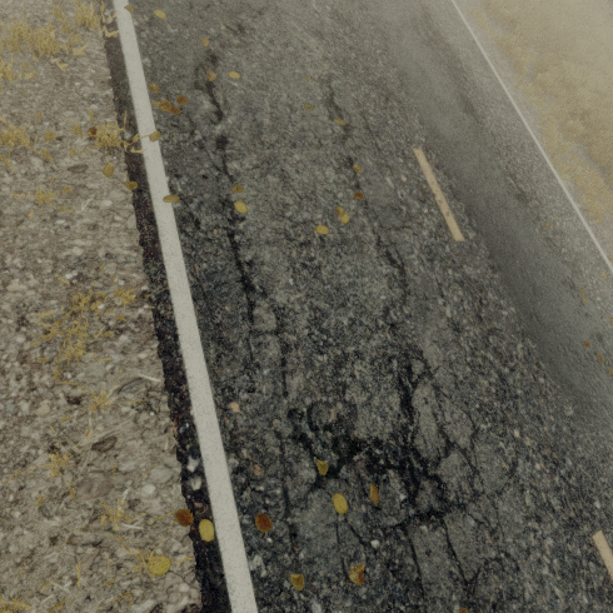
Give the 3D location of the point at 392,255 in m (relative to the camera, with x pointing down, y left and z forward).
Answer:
(-0.61, -1.00, 4.63)

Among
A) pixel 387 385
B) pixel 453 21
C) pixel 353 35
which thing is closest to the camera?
pixel 387 385

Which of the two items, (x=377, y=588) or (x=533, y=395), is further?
(x=533, y=395)

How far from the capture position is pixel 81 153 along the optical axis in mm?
3753

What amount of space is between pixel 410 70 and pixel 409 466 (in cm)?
603

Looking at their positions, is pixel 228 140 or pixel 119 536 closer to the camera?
pixel 119 536

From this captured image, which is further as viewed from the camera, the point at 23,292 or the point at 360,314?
the point at 360,314

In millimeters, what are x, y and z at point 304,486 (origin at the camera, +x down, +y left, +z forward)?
(1436, 14, 3384)

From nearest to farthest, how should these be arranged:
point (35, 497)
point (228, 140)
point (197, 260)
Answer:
1. point (35, 497)
2. point (197, 260)
3. point (228, 140)

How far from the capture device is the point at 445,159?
581 centimetres

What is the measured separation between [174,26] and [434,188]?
12.8 feet

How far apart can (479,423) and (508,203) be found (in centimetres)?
363

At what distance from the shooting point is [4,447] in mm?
2834

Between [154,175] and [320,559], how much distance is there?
3.64 metres

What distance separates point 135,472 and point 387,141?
4818 millimetres

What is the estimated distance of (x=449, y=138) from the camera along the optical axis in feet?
20.0

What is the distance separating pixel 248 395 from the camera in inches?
136

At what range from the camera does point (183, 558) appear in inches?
119

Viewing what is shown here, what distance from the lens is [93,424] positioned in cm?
308

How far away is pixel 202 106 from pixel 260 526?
4.15 meters

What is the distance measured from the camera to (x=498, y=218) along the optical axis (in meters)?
5.82

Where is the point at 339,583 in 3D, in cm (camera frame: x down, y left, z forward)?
(209, -25, 324)

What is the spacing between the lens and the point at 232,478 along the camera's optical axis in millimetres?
3212
